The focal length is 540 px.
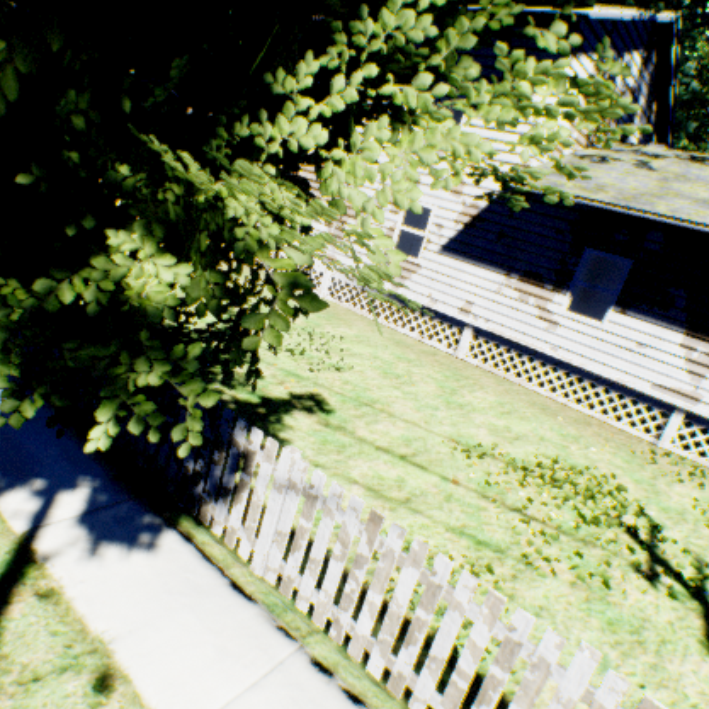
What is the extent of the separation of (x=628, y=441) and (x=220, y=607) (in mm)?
10363

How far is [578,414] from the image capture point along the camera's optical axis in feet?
42.5

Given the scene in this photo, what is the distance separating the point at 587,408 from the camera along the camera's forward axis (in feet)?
42.7

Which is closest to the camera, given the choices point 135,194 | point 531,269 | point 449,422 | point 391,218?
point 135,194

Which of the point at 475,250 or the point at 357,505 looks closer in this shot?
the point at 357,505

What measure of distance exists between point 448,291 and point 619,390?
475 cm

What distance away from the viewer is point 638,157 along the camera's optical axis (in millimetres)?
14987

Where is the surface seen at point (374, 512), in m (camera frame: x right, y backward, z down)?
(0.14, -4.08, 1.18)

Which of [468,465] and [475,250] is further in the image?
[475,250]

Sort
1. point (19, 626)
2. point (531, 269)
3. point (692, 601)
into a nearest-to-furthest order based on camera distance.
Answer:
point (19, 626), point (692, 601), point (531, 269)

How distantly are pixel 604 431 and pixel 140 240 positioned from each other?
12.4 metres

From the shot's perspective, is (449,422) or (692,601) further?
(449,422)

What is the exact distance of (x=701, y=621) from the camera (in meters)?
6.36

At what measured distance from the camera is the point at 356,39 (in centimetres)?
141

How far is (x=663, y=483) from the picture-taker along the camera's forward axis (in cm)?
1020

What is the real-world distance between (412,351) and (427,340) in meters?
1.23

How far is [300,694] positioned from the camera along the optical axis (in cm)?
382

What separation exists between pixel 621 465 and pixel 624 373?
2726 millimetres

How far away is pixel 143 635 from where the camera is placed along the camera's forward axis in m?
3.88

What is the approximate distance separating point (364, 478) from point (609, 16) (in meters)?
11.5

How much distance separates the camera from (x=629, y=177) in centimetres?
1298

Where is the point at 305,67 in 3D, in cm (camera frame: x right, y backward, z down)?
(-14, -145, -77)

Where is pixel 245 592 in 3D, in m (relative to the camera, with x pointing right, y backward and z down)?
(-0.93, -4.56, 2.01)
